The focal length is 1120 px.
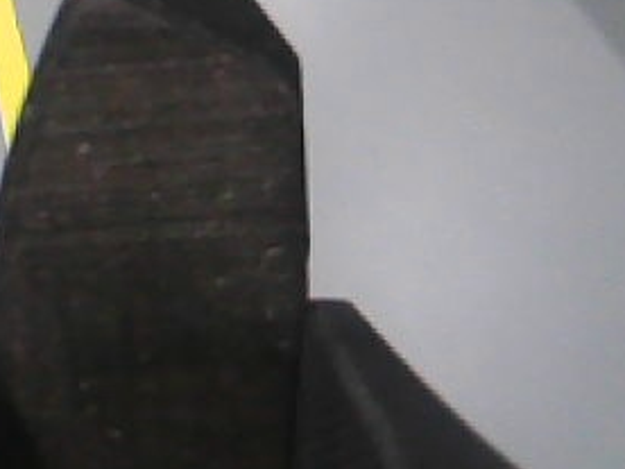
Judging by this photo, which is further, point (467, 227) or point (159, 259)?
point (467, 227)

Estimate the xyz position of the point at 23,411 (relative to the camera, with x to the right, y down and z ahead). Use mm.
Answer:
(-32, 20, 124)

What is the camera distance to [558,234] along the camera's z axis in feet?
5.33

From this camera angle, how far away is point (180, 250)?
122 millimetres

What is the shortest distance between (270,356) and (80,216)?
0.086ft

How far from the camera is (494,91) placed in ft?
5.96

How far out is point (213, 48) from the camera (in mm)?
123

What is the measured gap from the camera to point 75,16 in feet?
0.40

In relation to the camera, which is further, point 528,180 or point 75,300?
point 528,180

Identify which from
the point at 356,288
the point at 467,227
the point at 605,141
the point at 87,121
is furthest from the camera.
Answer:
the point at 605,141

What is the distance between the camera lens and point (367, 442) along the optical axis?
10.5cm

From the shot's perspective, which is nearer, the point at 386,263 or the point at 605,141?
the point at 386,263

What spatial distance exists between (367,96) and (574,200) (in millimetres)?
332

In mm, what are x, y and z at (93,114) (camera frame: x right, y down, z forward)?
(-24, -13, 119)

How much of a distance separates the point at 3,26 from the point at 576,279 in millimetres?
919

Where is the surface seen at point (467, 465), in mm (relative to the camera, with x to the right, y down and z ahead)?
(13, 19, 101)

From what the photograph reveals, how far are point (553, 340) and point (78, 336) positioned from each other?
1.41 m

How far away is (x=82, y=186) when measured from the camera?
0.393 ft

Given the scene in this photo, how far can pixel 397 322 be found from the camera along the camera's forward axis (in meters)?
1.46

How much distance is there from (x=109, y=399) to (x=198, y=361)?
0.035 ft

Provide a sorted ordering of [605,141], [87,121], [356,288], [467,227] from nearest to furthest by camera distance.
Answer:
[87,121]
[356,288]
[467,227]
[605,141]

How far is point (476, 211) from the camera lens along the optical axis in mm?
1628
